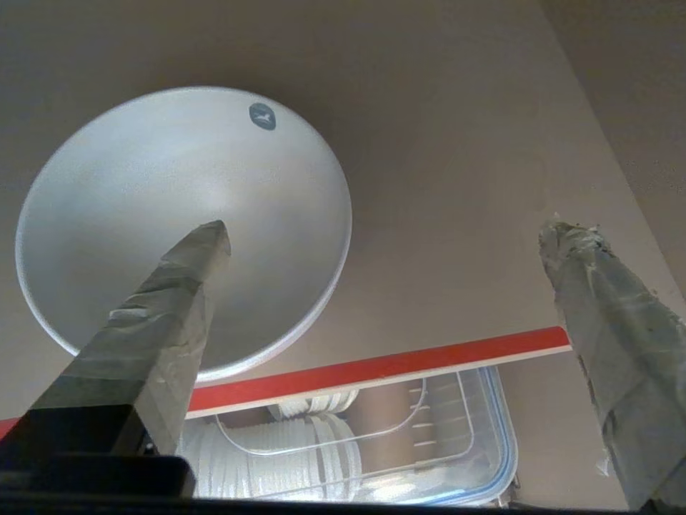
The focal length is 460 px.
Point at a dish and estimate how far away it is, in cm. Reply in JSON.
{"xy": [179, 179], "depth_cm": 22.1}
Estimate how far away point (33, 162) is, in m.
0.249
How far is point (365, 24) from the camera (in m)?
0.308
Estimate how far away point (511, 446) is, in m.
0.372
